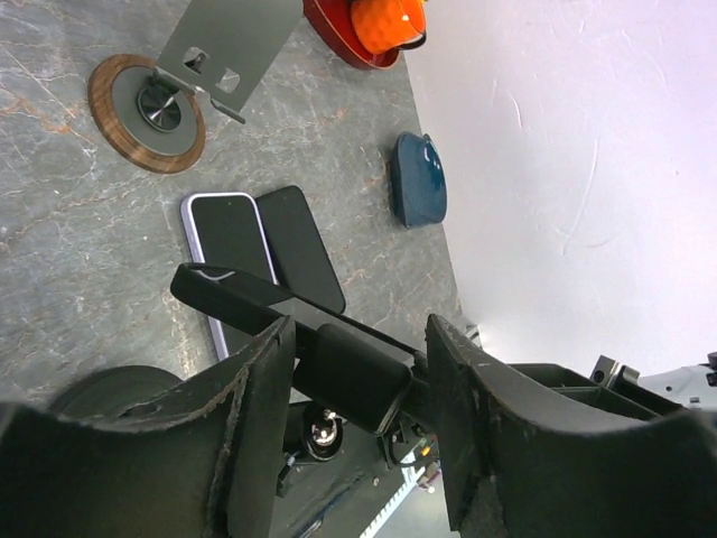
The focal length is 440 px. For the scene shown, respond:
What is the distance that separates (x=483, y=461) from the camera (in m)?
0.08

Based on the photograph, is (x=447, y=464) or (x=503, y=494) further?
(x=447, y=464)

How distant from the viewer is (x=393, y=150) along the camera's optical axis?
65.9cm

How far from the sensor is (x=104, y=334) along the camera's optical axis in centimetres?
28.9

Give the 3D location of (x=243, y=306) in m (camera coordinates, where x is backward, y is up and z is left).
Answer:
(-0.153, -0.013, 0.042)

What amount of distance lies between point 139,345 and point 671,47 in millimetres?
795

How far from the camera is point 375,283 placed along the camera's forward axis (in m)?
0.58

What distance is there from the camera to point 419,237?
0.72 meters

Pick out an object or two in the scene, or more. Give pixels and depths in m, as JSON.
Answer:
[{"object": "phone", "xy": [231, 233], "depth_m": 0.379}]

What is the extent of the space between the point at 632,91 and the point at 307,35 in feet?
1.65

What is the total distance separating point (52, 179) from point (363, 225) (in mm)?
361

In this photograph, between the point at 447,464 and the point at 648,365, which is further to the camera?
the point at 648,365

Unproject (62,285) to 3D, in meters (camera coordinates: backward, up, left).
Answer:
(-0.273, -0.009, 0.190)

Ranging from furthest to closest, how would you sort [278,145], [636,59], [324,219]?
[636,59]
[324,219]
[278,145]

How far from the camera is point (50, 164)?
28.0 cm

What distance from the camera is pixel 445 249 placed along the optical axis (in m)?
0.80

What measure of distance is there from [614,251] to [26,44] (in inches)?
30.27

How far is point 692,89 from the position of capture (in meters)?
0.64
